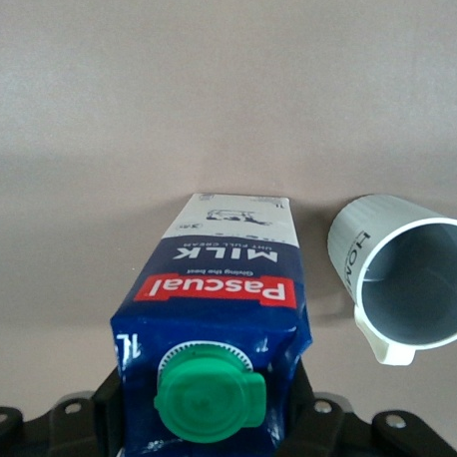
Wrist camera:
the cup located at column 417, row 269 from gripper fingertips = 20.0 cm
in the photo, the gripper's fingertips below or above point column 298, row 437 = above
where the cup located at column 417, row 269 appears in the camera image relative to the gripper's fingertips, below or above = above
